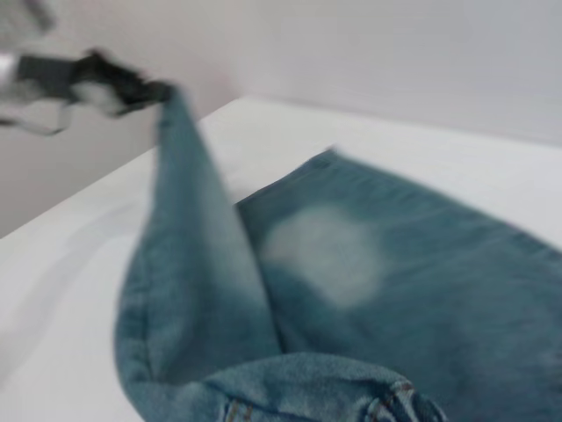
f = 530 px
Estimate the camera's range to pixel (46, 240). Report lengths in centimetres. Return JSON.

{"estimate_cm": 74.8}

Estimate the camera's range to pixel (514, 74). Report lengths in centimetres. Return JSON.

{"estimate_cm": 47.4}

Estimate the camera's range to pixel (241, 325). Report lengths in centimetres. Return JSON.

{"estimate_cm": 42.7}

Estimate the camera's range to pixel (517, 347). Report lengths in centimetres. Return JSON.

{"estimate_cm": 31.9}

